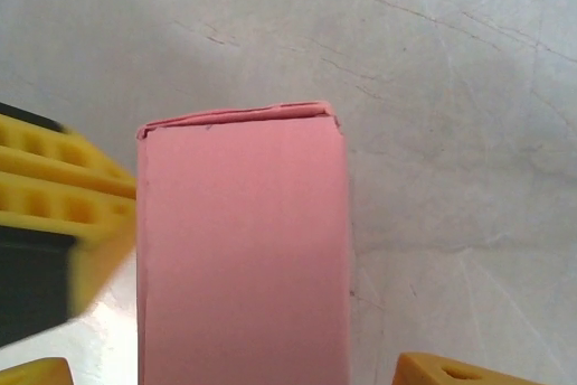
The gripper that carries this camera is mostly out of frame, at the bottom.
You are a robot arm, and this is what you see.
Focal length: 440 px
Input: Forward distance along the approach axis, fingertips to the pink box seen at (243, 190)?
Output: About 1.1 cm.
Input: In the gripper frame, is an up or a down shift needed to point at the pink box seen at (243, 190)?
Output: Up.
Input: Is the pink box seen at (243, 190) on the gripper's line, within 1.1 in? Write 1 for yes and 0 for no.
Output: 0
